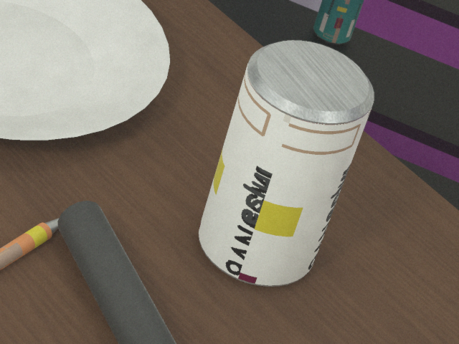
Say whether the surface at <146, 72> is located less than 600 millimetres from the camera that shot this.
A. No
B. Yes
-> A
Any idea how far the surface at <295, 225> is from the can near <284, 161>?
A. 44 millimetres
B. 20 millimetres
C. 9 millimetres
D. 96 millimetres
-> A
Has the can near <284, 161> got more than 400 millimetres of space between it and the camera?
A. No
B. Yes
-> B
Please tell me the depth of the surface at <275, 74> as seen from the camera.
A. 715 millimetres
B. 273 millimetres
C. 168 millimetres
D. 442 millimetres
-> A
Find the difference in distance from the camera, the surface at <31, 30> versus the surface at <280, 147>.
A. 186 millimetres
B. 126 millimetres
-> A
